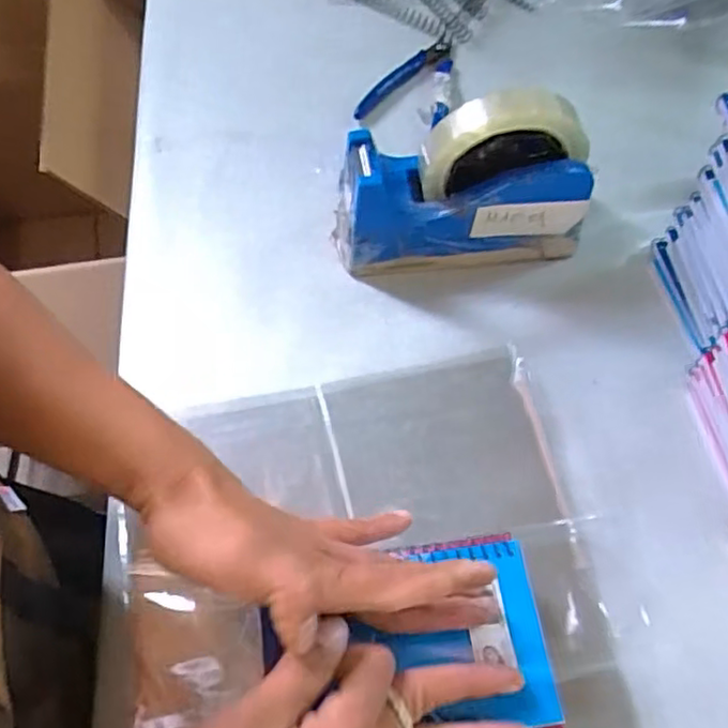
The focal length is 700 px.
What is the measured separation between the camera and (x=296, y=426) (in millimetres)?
439

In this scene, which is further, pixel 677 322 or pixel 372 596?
pixel 677 322

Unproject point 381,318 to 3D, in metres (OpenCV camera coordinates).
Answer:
(0.012, -0.031, 0.470)

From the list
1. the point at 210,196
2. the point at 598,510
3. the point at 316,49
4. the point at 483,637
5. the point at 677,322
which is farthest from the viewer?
the point at 316,49

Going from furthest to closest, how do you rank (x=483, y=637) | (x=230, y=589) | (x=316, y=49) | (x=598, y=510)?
(x=316, y=49) > (x=598, y=510) > (x=483, y=637) > (x=230, y=589)

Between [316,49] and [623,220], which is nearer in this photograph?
[623,220]

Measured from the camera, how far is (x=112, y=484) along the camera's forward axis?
309mm

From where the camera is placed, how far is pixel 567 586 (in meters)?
0.398

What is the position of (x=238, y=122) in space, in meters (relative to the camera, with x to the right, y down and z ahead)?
(-0.099, -0.190, 0.544)

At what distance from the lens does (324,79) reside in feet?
1.865

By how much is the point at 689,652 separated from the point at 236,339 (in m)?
0.320

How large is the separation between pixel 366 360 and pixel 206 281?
4.97 inches

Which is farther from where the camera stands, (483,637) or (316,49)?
(316,49)

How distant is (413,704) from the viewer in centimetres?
30.3

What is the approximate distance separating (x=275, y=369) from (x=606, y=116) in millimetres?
333

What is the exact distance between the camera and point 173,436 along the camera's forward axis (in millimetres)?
314

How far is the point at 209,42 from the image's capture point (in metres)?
0.588

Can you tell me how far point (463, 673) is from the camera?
1.014 ft

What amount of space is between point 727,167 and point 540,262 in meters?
0.127

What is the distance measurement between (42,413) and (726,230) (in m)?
0.388

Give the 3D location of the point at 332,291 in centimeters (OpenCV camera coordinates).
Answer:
(-2.2, -5.0, 47.9)

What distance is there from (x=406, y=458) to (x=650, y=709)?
184mm

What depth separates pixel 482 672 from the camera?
1.016 ft
